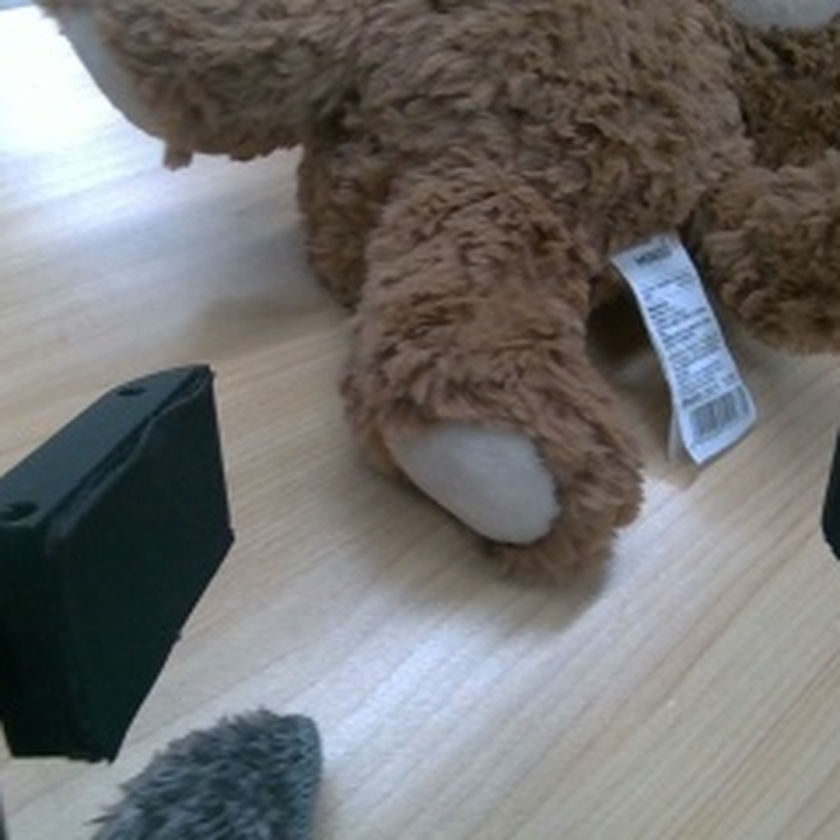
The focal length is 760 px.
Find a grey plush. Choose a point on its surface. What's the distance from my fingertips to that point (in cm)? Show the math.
Where the fingertips would meet: pixel (513, 387), depth: about 10.8 cm
Grey plush: pixel (215, 785), depth: about 15.2 cm
Forward = object depth - fingertip depth = 15.2 - 10.8 = 4.4 cm
Right of the fingertips: about -5.8 cm
Down from the fingertips: about 7.8 cm
Total distance = sqrt(forward^2 + right^2 + down^2) = sqrt(4.4^2 + (-5.8)^2 + 7.8^2) = 10.7 cm
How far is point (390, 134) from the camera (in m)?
0.230
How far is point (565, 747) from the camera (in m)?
0.186
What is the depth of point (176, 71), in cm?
21.4
